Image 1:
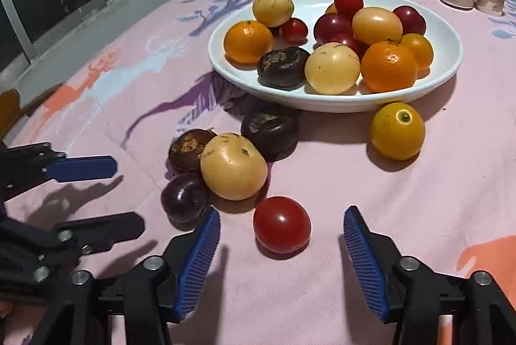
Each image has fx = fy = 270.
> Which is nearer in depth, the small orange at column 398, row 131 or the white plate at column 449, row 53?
the small orange
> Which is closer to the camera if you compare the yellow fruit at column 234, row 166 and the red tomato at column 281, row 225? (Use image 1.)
the red tomato
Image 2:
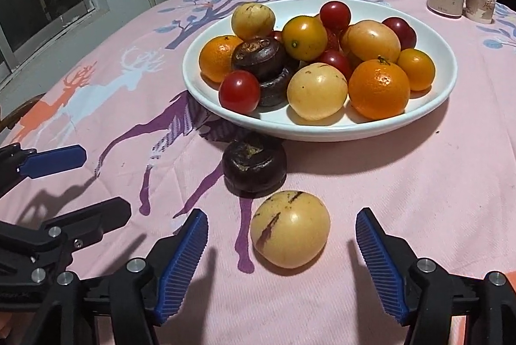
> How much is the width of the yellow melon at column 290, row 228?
1.5in
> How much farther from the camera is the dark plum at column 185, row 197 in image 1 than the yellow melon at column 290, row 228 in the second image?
1.2in
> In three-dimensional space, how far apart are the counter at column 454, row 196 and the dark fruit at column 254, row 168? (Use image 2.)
5.0in
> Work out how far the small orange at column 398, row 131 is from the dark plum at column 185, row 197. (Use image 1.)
5.1in
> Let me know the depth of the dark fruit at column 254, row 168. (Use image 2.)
6.1in
